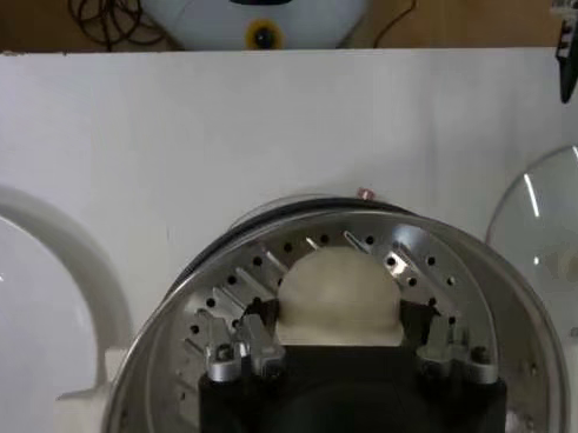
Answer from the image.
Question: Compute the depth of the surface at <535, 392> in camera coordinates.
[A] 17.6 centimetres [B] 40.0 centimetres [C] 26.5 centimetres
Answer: C

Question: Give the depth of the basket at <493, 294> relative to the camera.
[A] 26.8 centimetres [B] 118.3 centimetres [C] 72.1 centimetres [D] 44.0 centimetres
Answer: A

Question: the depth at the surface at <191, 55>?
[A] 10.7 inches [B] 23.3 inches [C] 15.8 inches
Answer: C

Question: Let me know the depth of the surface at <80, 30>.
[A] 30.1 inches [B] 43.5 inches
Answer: B

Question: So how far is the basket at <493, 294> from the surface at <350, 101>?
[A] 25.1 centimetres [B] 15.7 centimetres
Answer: A

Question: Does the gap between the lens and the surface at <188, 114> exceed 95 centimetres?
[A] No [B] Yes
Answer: A

